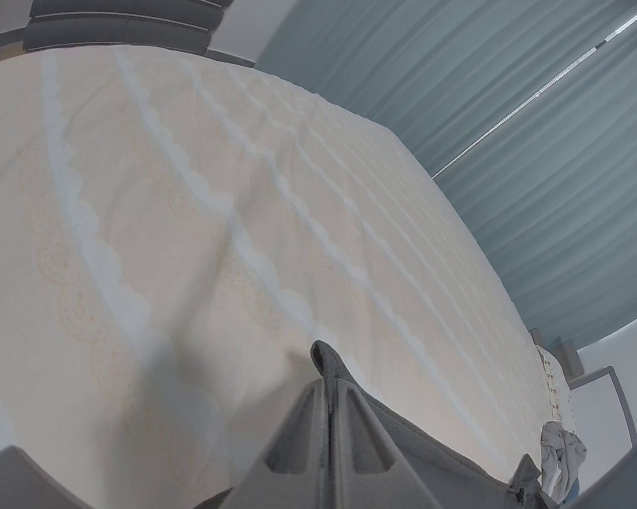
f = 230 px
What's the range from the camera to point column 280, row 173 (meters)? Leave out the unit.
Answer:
0.206
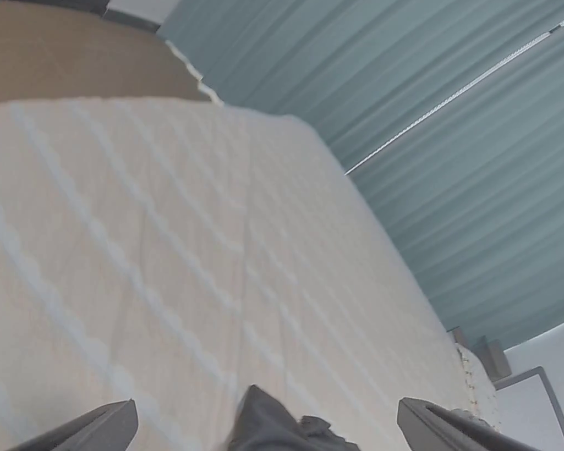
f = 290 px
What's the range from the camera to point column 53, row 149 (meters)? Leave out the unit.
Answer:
0.240
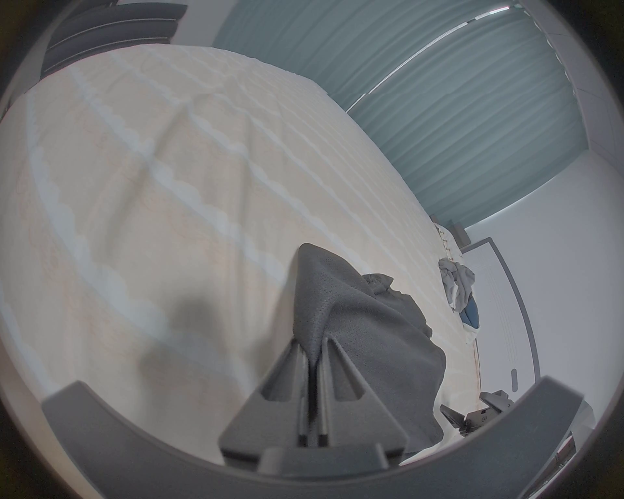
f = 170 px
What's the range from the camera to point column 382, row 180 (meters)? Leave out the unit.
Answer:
0.510
